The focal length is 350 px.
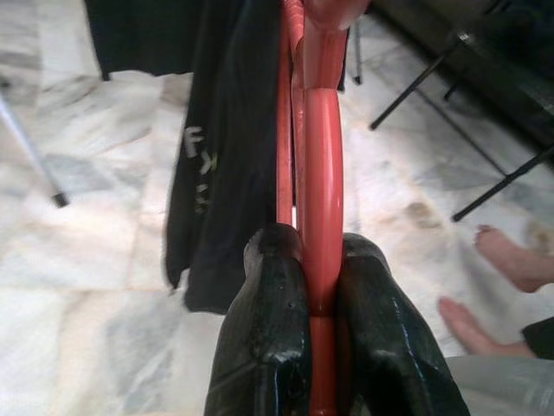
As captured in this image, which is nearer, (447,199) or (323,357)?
(323,357)

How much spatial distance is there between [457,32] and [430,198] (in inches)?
18.99

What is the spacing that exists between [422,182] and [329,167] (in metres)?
1.18

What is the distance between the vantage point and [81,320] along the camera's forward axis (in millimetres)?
740

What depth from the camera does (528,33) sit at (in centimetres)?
93.1

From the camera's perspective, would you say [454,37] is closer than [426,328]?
No

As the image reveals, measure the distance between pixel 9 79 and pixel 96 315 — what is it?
2.484 ft

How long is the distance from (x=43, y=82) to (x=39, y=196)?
393 millimetres

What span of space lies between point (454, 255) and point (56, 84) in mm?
1272

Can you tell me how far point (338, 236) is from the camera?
0.07m

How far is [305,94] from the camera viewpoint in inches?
3.06

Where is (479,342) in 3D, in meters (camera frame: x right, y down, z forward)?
(0.487, 0.328, 0.856)

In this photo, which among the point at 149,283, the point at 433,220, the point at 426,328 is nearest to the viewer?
the point at 426,328

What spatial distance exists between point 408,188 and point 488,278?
348 millimetres

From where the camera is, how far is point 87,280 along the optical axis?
2.569ft

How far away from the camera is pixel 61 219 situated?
837mm

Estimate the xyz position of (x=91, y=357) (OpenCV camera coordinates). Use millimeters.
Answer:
(-383, 302, 710)

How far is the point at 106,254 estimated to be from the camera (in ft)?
2.69

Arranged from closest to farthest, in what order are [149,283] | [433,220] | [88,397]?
[88,397] → [149,283] → [433,220]

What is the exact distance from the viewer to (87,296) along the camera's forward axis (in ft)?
2.51

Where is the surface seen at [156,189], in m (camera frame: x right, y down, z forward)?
(-0.325, -0.050, 0.923)

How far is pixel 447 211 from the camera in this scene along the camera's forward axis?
111.4 cm

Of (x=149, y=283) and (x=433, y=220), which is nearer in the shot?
(x=149, y=283)
